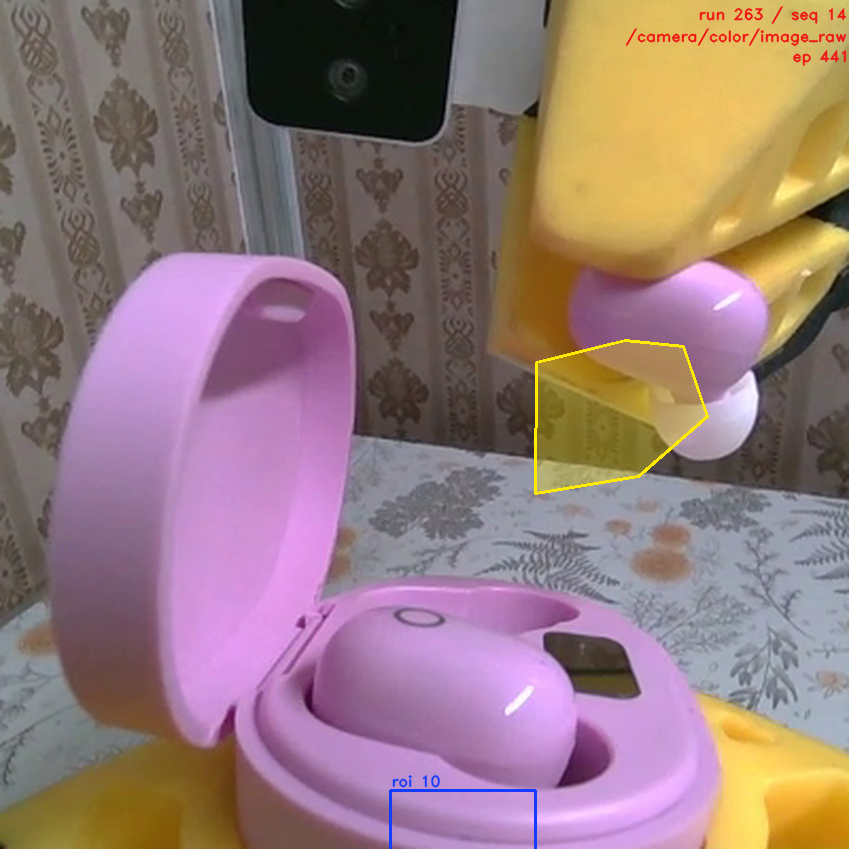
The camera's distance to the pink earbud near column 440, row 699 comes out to 66 millimeters.
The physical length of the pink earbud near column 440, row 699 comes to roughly 22 millimeters.
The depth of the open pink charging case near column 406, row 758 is 64 millimeters.
